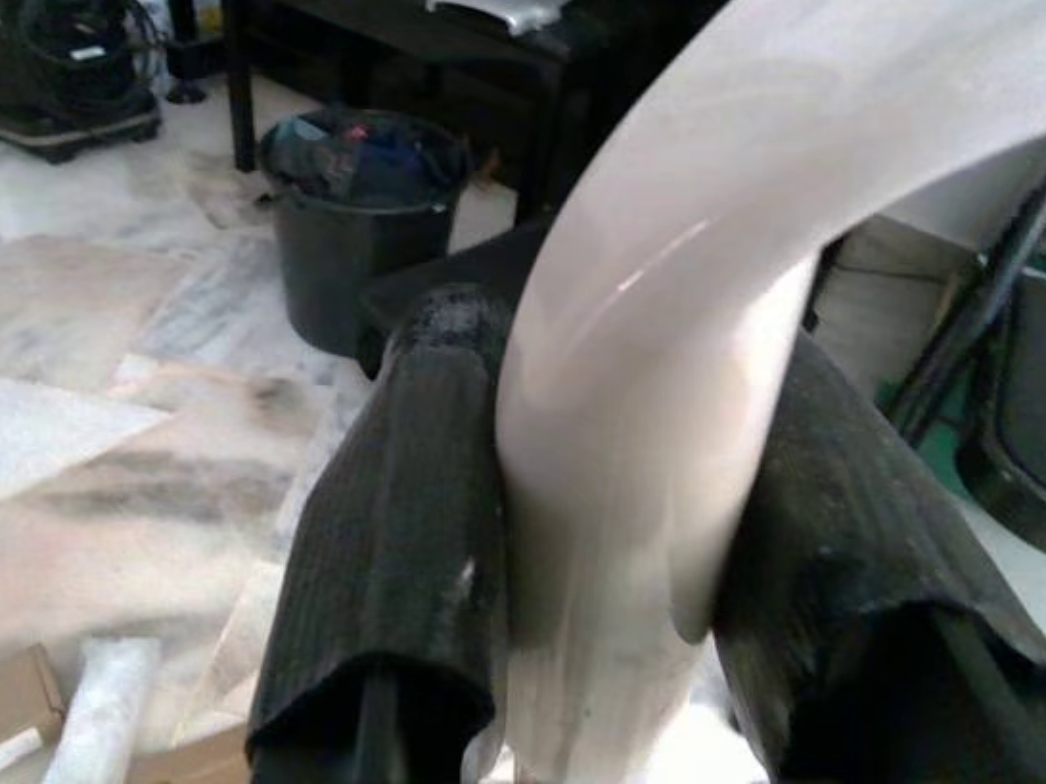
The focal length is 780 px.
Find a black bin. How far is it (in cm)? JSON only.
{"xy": [366, 181], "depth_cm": 94.8}
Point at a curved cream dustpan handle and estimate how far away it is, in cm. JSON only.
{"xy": [910, 41], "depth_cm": 6.2}
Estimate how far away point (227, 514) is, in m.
0.865
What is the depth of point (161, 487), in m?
0.881
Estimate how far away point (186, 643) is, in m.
0.754
